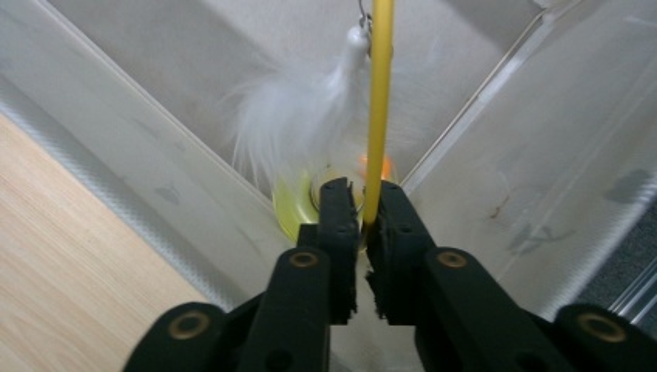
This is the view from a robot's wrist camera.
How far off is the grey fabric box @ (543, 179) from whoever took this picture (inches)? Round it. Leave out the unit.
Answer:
5
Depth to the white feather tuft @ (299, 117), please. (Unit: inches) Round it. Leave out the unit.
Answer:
11
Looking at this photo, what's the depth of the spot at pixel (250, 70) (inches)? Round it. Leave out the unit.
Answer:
11
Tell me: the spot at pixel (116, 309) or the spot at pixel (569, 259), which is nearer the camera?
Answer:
spot at pixel (569, 259)
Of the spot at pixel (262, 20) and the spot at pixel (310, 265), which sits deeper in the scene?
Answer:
spot at pixel (262, 20)
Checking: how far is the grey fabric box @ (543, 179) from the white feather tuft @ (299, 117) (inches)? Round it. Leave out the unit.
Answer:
7
